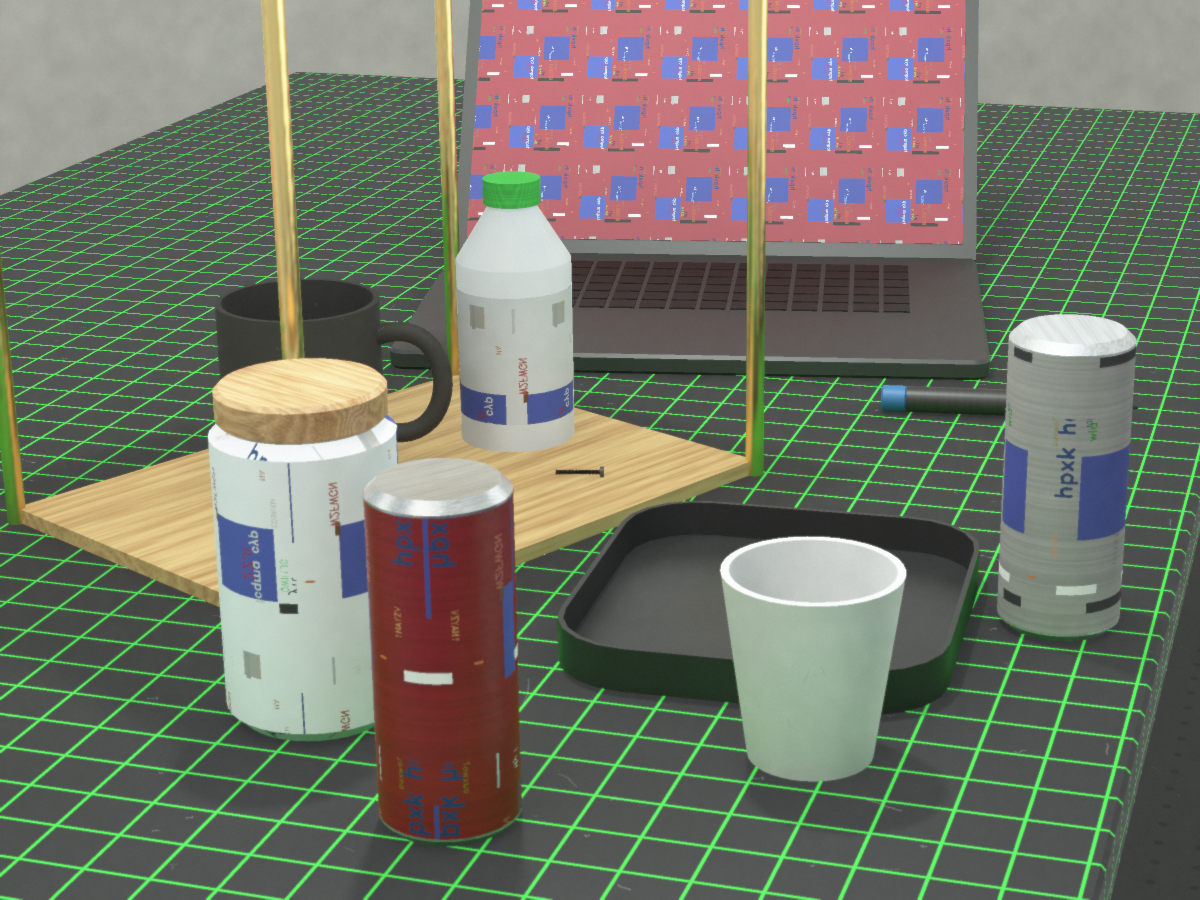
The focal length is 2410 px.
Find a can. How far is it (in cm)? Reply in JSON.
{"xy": [444, 649], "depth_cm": 84.7}
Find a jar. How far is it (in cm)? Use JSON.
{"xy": [297, 541], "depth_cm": 92.6}
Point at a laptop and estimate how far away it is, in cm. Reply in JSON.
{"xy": [676, 180], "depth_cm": 164.6}
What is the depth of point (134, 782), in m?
0.929
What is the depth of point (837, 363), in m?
1.401
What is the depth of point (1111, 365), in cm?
100.1
